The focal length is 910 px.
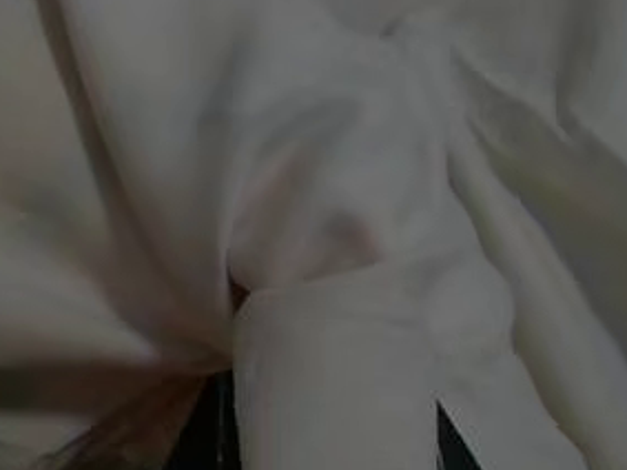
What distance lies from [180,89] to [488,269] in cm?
6.3

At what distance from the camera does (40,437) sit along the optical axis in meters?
0.102

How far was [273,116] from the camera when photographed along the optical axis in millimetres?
97

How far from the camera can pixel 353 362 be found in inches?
3.03

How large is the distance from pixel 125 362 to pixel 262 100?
0.033 metres

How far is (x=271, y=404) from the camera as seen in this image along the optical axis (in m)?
0.077

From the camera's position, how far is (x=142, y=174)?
9.6cm

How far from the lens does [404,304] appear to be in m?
0.088

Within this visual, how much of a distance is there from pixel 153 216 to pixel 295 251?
0.016 meters

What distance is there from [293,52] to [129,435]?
0.161 ft

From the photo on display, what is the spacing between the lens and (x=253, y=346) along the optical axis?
0.271ft

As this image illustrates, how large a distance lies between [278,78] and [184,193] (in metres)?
0.018

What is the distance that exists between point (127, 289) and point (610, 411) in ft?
0.294

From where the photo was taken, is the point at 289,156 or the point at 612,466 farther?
the point at 612,466

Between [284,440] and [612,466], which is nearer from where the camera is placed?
[284,440]

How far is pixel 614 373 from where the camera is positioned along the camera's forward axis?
0.511 ft

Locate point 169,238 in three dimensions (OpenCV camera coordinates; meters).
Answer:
(-0.016, 0.000, 0.097)

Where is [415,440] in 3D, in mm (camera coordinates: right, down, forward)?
(8, 17, 75)

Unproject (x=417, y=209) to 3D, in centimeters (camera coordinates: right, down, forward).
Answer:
(1.2, -0.3, 10.3)

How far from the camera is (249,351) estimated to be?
0.273 feet
